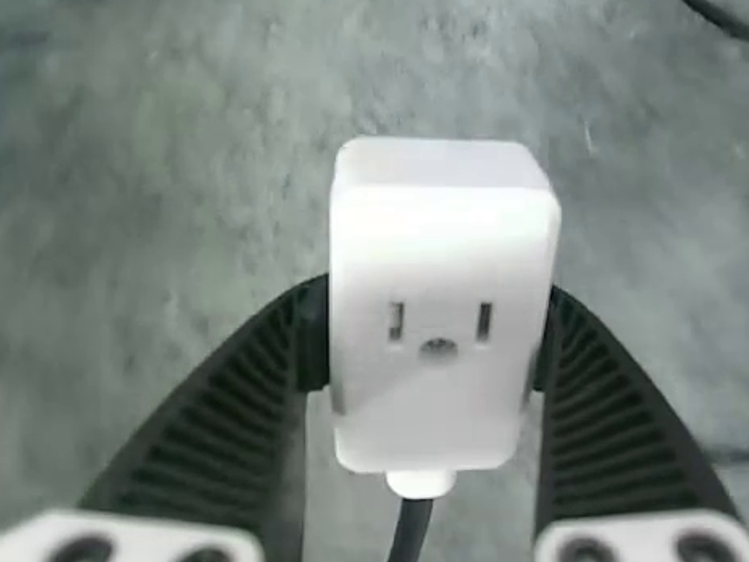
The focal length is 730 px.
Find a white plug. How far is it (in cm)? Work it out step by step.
Pixel: (443, 225)
Edge pixels: (330, 316), (543, 322)
Span in pixels = sqrt((543 - 330)**2 + (322 - 316)**2) = 213 px
True span ~ 3.2 cm
Distance = focal length * true span / span in pixels = 730 * 3.2 / 213 = 11.0 cm
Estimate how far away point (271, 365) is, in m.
0.103
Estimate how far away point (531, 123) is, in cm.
18.4
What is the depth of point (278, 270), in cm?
19.1
